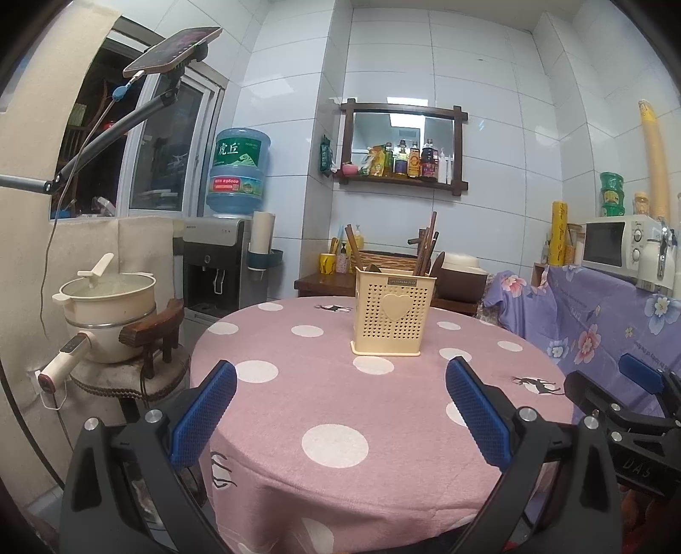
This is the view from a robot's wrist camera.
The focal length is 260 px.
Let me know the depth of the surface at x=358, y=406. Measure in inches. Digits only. 12.3
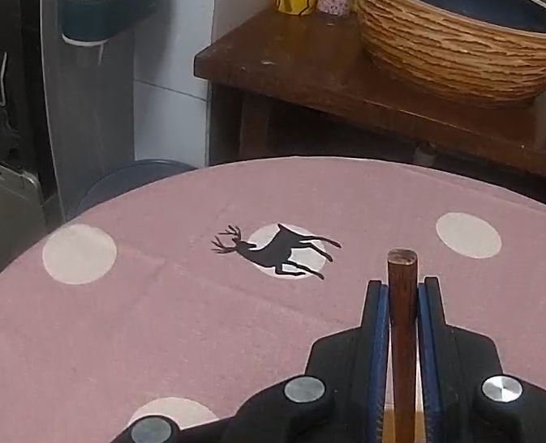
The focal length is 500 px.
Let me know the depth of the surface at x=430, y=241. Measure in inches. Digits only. 18.6
